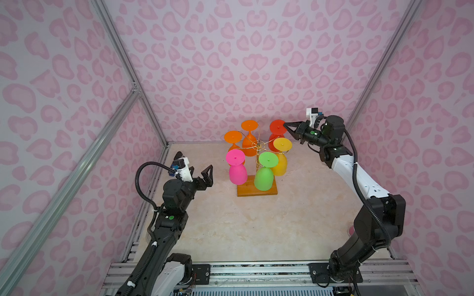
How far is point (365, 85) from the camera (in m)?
0.968
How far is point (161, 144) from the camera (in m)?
1.234
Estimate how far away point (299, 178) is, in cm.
104.5
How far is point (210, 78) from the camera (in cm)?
94.0
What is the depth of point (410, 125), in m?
0.766
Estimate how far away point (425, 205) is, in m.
0.710
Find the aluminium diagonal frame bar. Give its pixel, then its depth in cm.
(134, 95), 88.8 cm
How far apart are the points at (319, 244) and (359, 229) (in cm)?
37.7
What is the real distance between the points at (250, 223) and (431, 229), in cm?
69.4
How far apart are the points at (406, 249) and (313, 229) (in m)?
0.381
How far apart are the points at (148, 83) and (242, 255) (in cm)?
95.2
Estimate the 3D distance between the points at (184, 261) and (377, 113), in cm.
110.9
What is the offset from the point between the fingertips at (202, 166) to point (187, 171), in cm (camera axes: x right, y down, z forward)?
-2.9, 1.1, -10.6
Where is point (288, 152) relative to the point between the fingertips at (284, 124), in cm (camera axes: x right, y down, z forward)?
0.6, 11.9, -5.1
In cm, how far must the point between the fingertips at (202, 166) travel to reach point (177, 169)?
14.1
